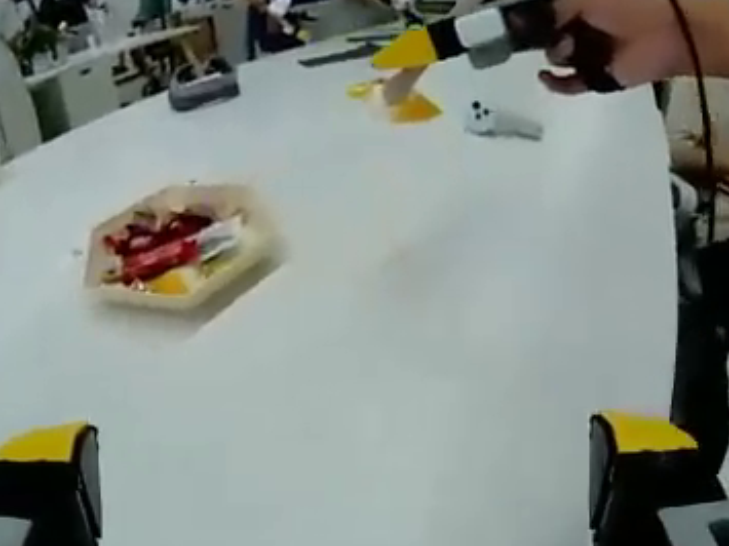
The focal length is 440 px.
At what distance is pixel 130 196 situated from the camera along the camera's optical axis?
0.543 m

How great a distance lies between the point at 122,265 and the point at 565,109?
807 mm

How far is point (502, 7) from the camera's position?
23.1 centimetres

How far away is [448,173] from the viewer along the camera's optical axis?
1.807 ft

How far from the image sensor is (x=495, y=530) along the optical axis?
0.213 meters

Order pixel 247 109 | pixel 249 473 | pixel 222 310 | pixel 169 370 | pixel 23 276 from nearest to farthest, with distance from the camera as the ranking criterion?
pixel 249 473 → pixel 169 370 → pixel 222 310 → pixel 23 276 → pixel 247 109

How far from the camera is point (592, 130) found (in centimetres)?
67.4

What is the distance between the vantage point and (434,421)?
0.909 feet

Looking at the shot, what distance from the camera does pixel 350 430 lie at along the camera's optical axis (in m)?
0.274

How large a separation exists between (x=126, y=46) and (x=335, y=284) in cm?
307.2

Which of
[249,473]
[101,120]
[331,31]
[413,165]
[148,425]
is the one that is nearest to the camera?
[249,473]

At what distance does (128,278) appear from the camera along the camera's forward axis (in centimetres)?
37.9

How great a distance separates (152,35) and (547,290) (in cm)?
347.5

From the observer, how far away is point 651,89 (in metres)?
0.930

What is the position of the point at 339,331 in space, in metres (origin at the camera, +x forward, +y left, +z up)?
(0.345, 0.019, -0.047)

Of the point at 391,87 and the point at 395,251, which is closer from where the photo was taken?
the point at 391,87

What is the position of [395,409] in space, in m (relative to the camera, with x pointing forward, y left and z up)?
(0.286, -0.021, -0.093)

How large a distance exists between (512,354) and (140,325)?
31.2cm

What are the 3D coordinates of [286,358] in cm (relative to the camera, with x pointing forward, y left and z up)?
(32.4, 5.9, -6.6)

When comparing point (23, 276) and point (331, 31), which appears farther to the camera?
point (331, 31)

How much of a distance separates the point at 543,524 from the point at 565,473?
0.128ft

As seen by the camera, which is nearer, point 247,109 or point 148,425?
point 148,425

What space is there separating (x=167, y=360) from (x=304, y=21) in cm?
149.4
